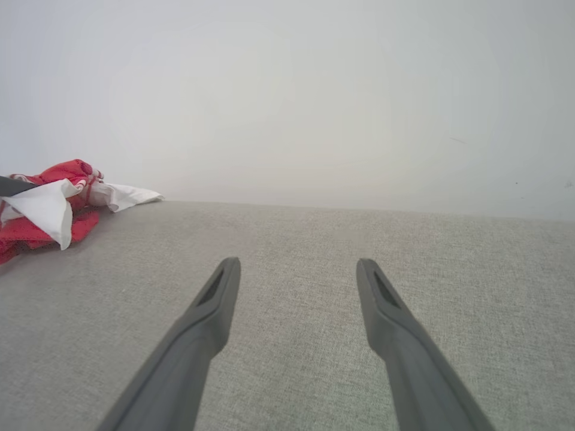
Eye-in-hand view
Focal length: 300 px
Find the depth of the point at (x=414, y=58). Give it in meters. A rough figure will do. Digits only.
0.38
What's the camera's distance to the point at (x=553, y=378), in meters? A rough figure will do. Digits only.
0.14
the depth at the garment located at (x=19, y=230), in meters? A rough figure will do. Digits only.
0.33
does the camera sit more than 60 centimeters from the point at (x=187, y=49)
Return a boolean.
false
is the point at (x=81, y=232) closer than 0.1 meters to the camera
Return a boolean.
false
